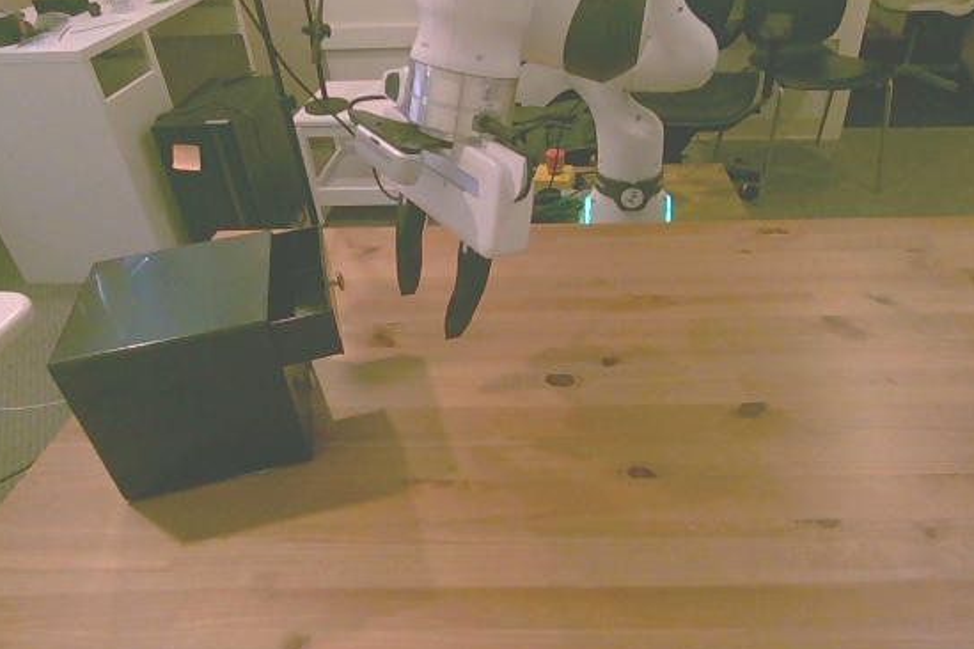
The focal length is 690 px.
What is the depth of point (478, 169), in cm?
51.2
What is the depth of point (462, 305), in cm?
58.1
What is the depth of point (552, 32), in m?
0.558
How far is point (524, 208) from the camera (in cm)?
51.2
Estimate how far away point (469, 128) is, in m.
0.521
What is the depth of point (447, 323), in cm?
58.7
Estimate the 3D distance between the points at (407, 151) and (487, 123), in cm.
10.7
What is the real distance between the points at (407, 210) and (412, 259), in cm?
4.9
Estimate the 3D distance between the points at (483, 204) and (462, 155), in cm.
4.6
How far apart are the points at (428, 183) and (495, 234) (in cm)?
10.2
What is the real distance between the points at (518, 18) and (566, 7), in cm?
6.3
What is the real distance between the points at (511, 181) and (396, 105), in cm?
14.2
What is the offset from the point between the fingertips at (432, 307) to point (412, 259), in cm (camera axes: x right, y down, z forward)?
-2.0, -4.4, 1.4
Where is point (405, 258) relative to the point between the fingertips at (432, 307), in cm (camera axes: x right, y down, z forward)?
-2.6, -4.6, 0.8
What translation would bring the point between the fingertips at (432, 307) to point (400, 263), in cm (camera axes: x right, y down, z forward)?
-3.2, -4.1, 1.7
